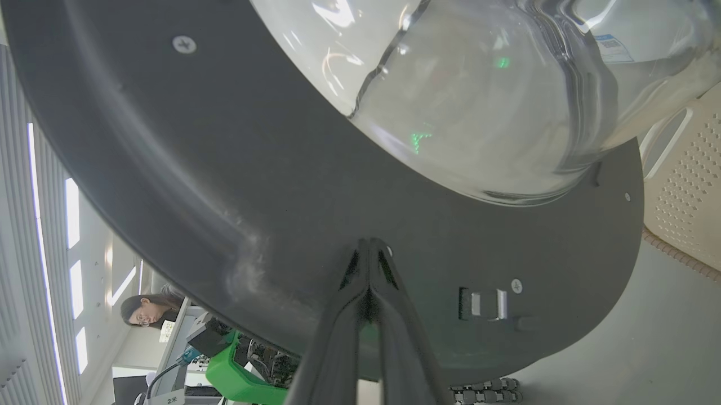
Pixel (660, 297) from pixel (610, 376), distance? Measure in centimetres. roughly 14.5 centimetres
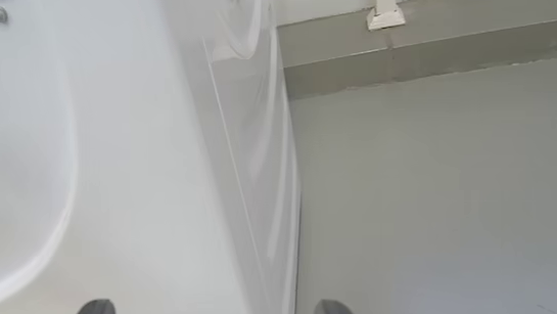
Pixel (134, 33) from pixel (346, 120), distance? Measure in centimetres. roughly 78.0 centimetres
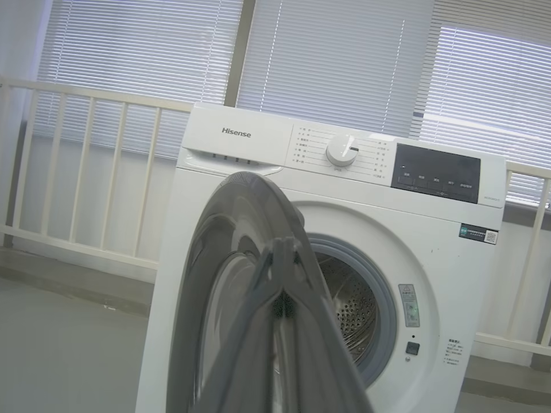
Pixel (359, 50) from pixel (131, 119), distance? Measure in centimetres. roughly 108.6 centimetres
